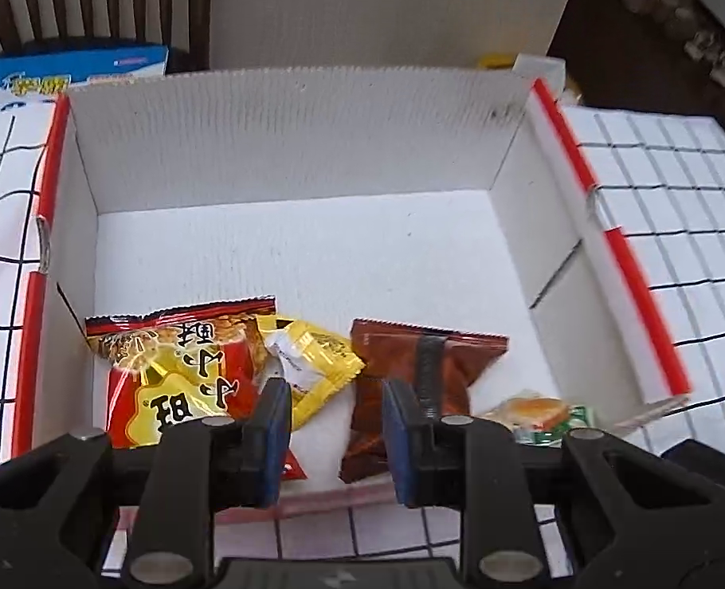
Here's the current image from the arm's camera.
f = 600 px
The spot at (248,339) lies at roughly 294 mm from the camera.
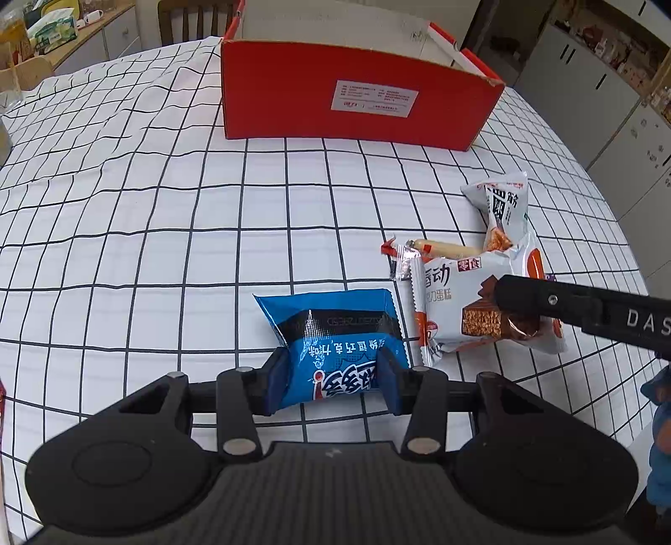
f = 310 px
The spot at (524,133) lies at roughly 416 mm from the camera.
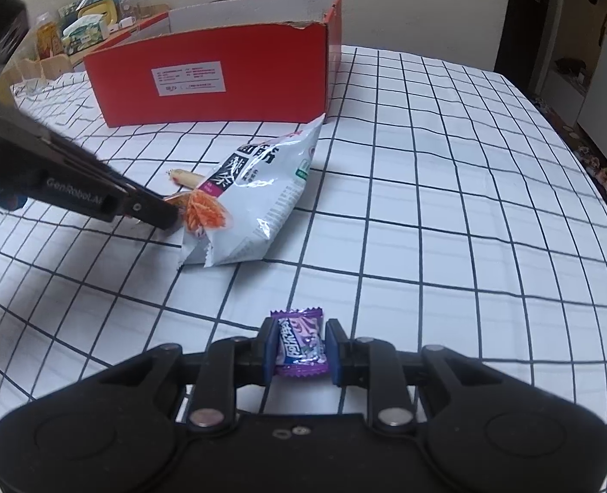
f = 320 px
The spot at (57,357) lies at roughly 155 mm from the camera.
